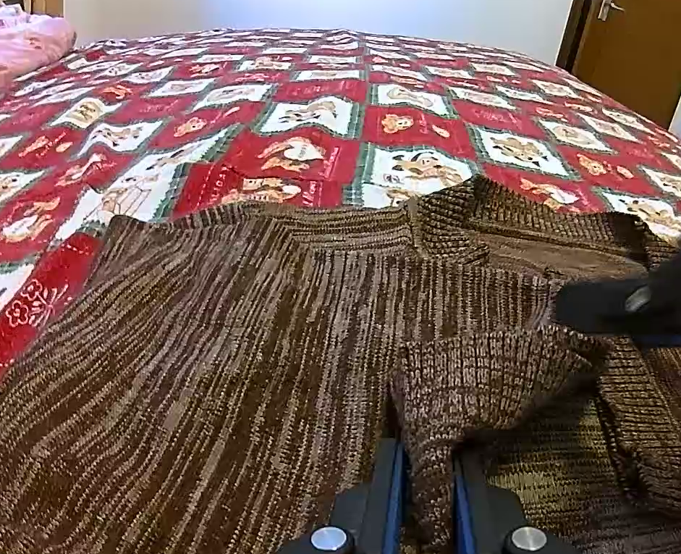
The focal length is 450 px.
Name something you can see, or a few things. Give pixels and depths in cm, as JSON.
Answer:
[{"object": "brown sweater", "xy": [215, 389], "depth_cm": 12.5}, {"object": "sleeve", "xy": [475, 389], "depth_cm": 10.5}]

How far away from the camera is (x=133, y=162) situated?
12.44 inches

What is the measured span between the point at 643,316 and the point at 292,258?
13.1 cm

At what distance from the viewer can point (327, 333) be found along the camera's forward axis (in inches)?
5.88

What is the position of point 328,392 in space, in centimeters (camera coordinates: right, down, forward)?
(-0.4, 3.4, 13.0)

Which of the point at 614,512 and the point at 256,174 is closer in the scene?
the point at 614,512

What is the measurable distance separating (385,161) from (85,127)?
0.332 meters

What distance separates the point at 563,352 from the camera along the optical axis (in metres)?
0.113

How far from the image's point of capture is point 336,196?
253mm

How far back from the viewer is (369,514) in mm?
81

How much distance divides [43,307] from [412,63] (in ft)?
2.292

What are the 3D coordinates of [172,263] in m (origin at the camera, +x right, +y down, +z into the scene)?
(-0.069, -0.007, 0.173)

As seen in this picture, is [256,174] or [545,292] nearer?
[545,292]

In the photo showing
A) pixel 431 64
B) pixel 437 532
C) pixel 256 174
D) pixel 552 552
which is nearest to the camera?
pixel 552 552

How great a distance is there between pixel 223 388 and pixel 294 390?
0.021 m

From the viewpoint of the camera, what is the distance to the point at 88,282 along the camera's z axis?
166 millimetres

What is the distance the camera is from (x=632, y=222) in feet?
0.744

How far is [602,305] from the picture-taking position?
12.0 cm
